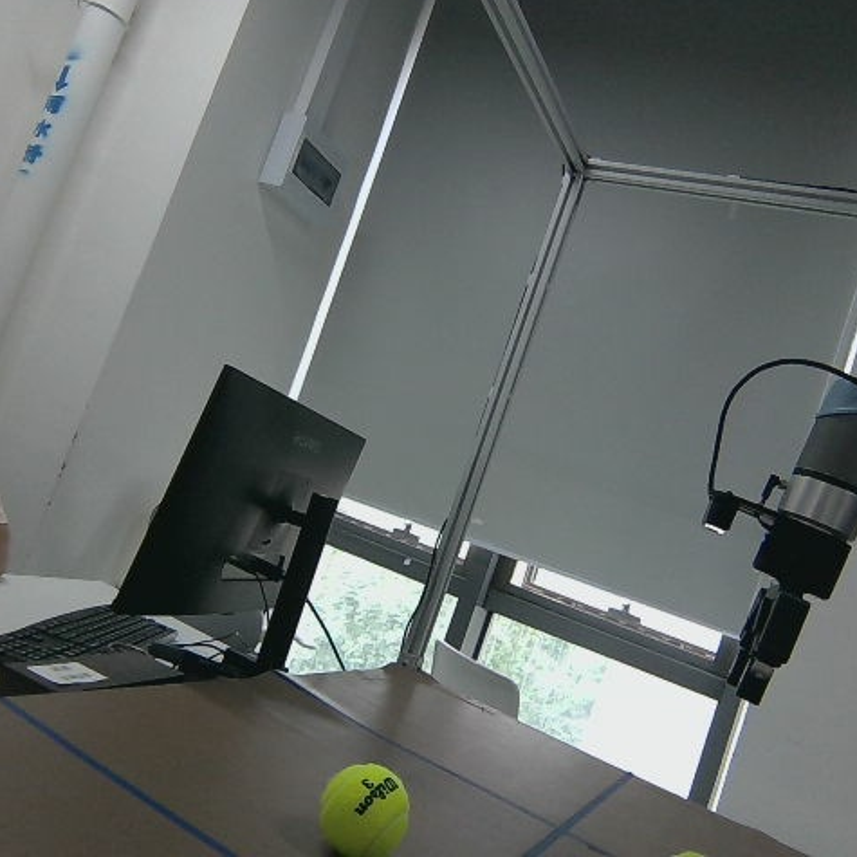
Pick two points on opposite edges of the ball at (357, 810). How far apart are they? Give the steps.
Real size ~ 6.7 cm
Edge pixels: (320, 810), (408, 810)
Apparent size = 408 - 320 = 88 px
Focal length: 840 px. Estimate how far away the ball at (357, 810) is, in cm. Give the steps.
Distance = focal length * real size / apparent size = 840 * 6.7 / 88 = 64.0 cm
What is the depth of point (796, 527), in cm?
75.9
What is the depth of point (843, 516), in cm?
75.3
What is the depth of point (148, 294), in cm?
226.6
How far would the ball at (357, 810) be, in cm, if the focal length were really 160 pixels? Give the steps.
Distance = focal length * real size / apparent size = 160 * 6.7 / 88 = 12.2 cm
